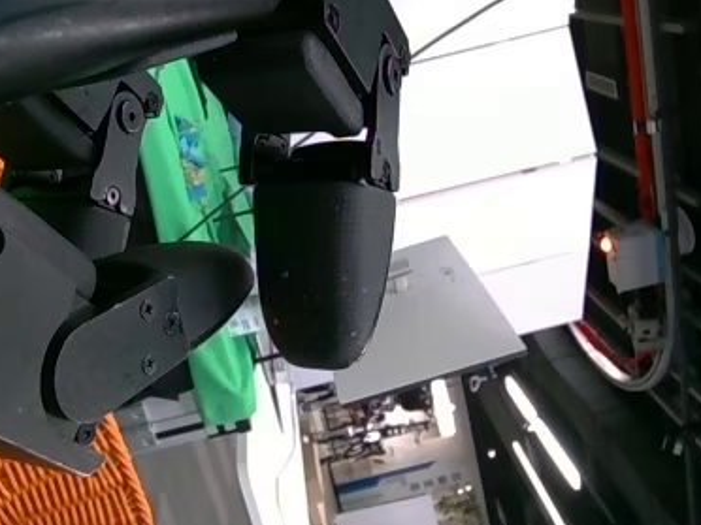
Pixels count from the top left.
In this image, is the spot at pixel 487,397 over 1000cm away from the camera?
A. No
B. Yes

A. No

